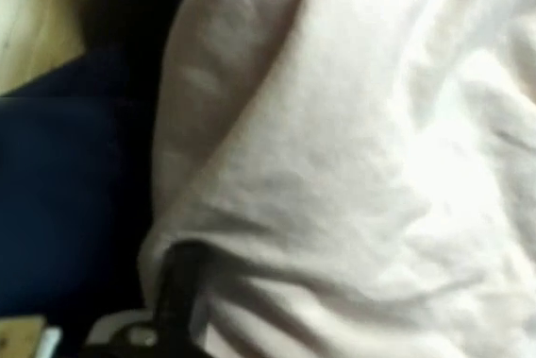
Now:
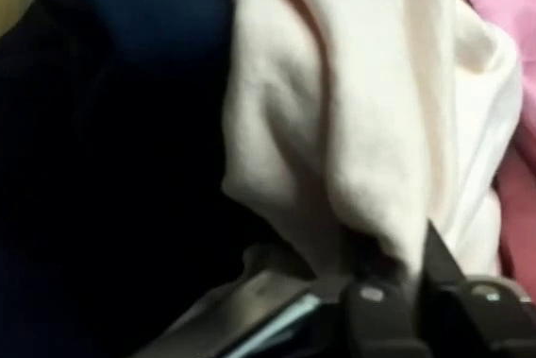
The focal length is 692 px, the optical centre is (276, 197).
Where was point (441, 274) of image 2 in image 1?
on the gripper
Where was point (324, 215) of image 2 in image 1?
moved
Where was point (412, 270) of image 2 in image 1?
moved
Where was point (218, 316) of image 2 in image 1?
on the gripper
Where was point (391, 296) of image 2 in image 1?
on the gripper
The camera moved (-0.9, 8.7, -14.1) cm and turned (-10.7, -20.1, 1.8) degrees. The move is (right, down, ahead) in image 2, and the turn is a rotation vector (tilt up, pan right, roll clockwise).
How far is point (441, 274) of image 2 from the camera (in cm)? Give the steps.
Match in image 1: it moves with the camera, so can't triangulate
Depth by eye ≈ 14.1 cm
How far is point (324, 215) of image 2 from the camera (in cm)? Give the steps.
Match in image 1: it moved, so can't triangulate
Depth by eye ≈ 15.8 cm
